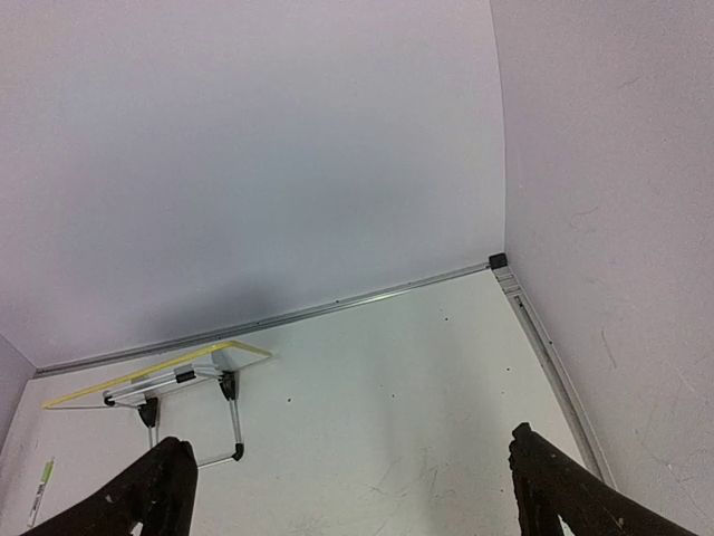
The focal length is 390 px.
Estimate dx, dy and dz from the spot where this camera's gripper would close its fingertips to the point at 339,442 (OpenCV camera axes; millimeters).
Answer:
(-14, 175, 371)

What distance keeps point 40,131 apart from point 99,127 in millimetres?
108

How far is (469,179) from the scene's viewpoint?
1.785 feet

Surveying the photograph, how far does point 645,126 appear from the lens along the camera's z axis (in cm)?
21.4

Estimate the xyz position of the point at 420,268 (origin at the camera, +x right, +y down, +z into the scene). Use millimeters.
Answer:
(122, 0, 651)

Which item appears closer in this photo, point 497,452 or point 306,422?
point 497,452

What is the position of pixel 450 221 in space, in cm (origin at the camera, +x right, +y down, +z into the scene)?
(16.1, -7.4, 59.2)

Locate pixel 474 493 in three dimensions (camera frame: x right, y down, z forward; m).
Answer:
(0.144, 0.256, 0.371)

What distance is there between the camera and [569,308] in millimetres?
424

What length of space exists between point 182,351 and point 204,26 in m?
0.56

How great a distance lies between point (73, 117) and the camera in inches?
16.23

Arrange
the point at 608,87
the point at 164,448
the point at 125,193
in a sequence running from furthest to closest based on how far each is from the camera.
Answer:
the point at 125,193 > the point at 608,87 > the point at 164,448

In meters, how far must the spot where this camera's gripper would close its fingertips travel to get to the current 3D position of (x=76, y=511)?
0.07

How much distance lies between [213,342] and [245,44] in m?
0.51

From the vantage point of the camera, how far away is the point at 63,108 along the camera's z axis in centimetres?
40.1

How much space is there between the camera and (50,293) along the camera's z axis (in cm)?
61.2

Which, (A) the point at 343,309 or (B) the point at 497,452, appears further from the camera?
(A) the point at 343,309

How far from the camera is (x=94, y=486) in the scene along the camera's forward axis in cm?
47.4

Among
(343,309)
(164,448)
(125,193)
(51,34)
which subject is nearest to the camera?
(164,448)

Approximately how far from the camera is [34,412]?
0.63 m

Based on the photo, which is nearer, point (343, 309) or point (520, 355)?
point (520, 355)

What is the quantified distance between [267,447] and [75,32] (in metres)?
0.61

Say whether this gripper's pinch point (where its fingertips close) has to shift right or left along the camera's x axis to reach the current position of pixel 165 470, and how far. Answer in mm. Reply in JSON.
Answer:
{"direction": "left", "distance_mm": 47}

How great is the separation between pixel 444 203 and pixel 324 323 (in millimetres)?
273

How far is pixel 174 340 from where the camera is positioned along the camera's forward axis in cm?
71.1

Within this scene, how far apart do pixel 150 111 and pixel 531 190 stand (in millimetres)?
516

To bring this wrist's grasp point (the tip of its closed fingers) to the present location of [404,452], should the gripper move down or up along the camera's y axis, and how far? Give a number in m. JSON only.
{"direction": "down", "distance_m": 0.176}
